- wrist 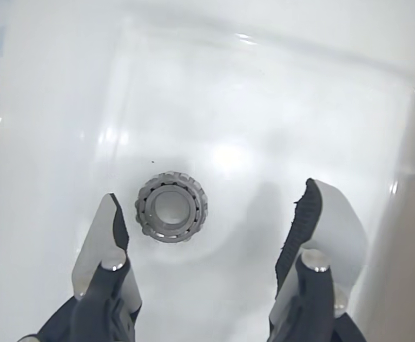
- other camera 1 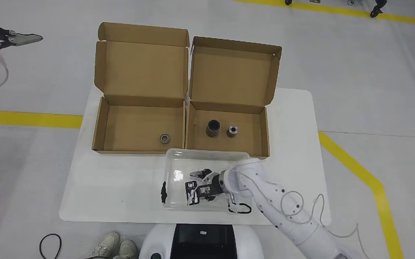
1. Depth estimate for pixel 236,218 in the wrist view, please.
14.3 cm
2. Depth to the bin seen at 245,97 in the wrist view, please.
14.3 cm
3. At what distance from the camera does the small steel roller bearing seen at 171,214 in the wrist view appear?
13.3 cm
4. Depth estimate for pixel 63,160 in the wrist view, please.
13.7 cm
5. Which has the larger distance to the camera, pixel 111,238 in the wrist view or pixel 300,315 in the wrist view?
Pixel 111,238 in the wrist view
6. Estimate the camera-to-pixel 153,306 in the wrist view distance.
14.1 cm
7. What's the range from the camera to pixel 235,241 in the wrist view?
14.3 cm
